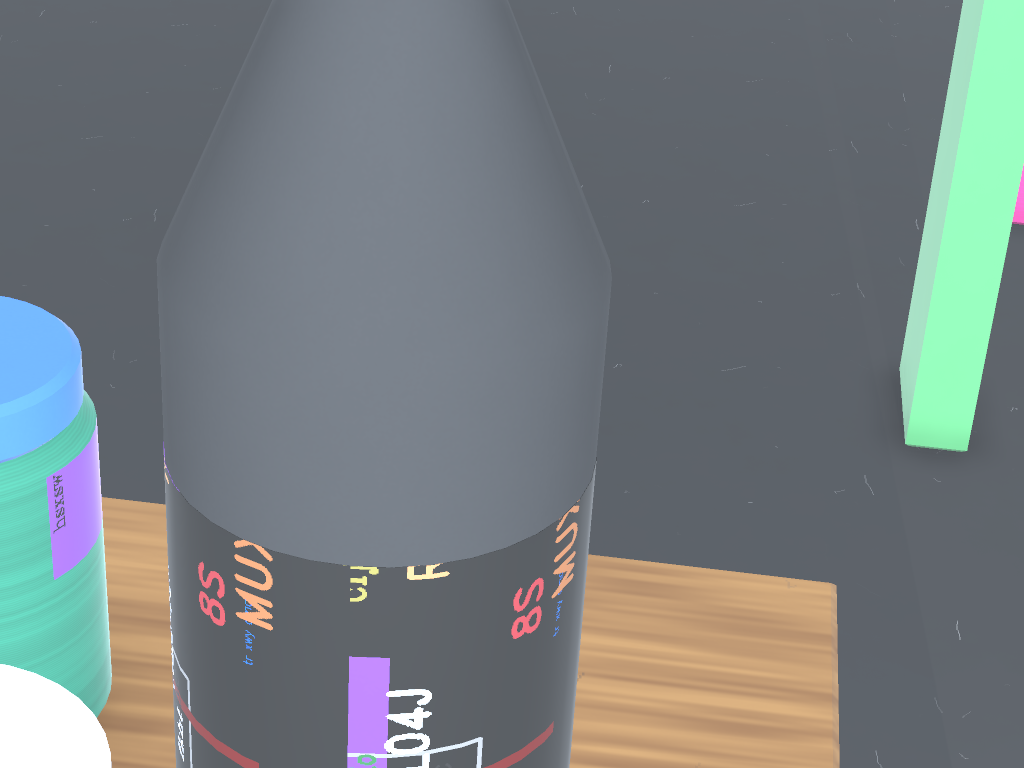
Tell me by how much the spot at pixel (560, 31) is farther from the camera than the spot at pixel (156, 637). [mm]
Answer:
2130 millimeters
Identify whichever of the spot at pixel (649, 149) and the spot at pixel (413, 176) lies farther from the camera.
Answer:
the spot at pixel (649, 149)
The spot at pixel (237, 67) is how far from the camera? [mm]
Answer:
2512 millimeters
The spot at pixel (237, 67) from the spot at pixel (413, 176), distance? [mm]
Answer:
2259 millimeters
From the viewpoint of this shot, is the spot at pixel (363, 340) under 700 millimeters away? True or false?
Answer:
true
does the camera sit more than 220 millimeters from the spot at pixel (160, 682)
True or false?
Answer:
true
